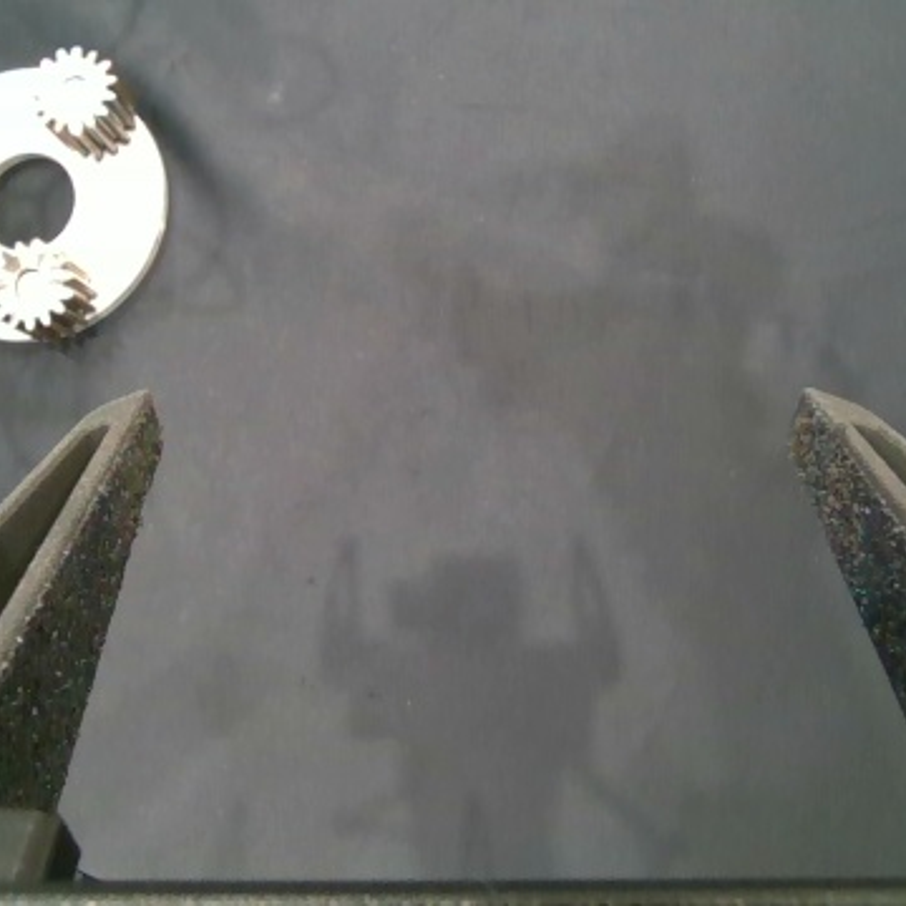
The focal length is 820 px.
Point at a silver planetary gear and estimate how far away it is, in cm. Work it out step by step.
Position in the image: (44, 285)
Opposite edges: (23, 332), (62, 255)
Apparent span = sqrt((62 - 23)^2 + (332 - 255)^2) = 86 px
Real span: about 4.1 cm
Distance from the camera = focal length * real span / apparent span = 820 * 4.1 / 86 = 39.1 cm
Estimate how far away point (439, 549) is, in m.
0.38
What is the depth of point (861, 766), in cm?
35.3
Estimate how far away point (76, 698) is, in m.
0.10
